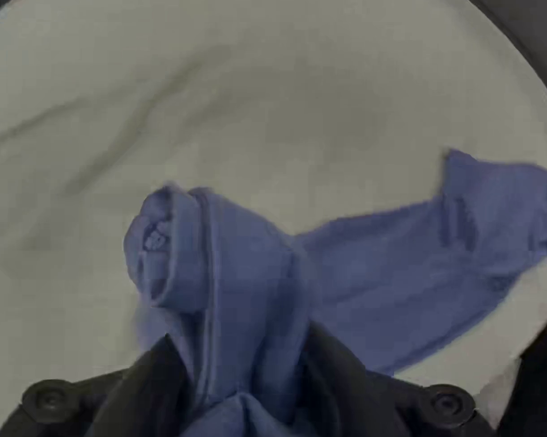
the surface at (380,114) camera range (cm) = 26.3
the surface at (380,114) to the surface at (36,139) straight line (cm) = 41.5
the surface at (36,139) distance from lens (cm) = 20.4
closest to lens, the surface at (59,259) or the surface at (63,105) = surface at (59,259)
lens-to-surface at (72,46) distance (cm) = 25.9
